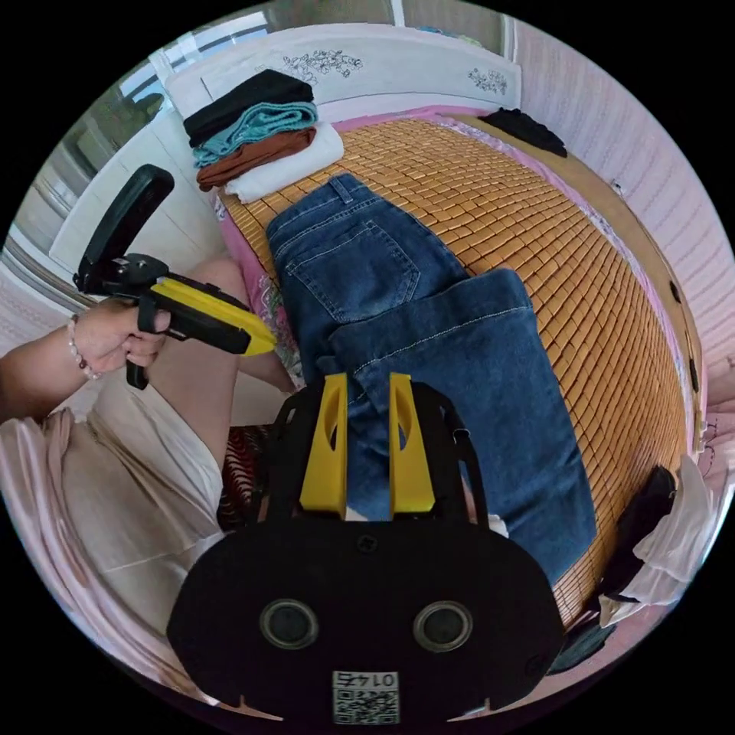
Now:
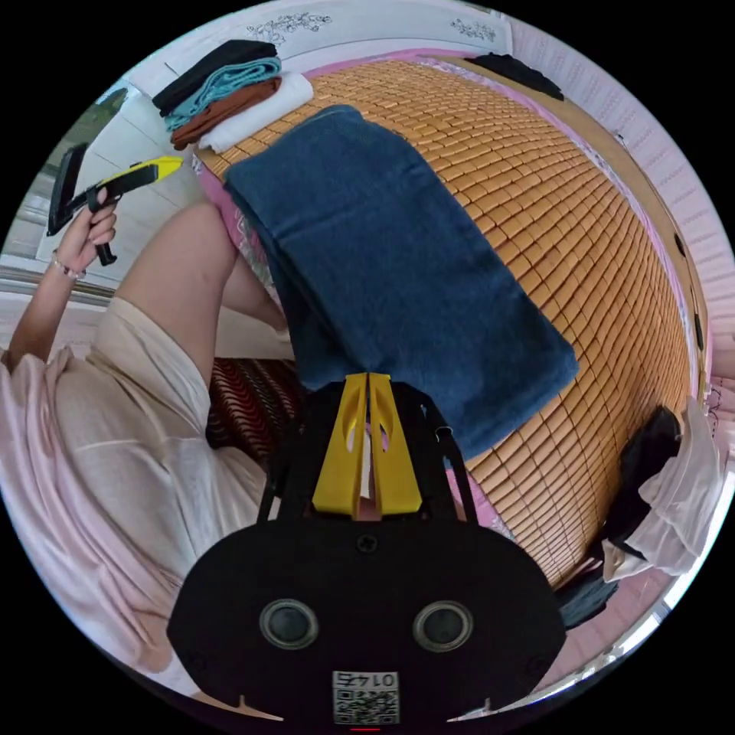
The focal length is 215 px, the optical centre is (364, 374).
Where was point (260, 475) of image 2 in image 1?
hidden
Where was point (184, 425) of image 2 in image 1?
[198, 516]
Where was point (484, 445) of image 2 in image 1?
hidden
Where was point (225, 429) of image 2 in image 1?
[235, 510]
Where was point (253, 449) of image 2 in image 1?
hidden
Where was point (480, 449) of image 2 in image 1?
hidden
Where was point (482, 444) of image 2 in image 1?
hidden
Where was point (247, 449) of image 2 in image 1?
hidden
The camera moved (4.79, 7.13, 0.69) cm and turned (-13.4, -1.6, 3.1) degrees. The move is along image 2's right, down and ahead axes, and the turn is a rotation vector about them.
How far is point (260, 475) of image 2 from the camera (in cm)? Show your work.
Match in image 1: hidden, so can't triangulate
Depth ~ 27.5 cm
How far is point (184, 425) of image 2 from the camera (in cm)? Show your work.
Match in image 1: (198, 516)
Lens distortion: too large to triangulate
Depth ~ 20.9 cm
